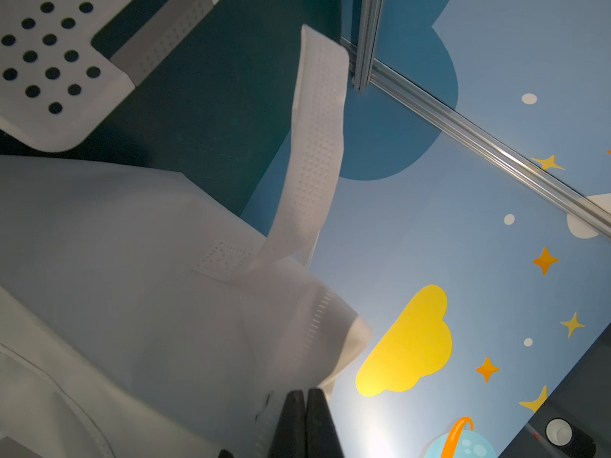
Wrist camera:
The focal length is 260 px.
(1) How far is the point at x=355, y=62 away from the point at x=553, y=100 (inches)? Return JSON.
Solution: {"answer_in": 14.7}
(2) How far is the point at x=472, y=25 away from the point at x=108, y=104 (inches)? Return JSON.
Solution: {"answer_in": 20.1}
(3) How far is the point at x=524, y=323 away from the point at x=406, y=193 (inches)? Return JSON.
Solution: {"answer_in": 16.1}
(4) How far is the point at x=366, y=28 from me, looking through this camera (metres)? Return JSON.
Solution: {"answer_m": 0.508}
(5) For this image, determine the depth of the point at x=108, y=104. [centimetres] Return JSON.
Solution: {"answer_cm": 15.2}
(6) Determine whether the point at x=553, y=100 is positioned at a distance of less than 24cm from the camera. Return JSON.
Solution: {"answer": false}
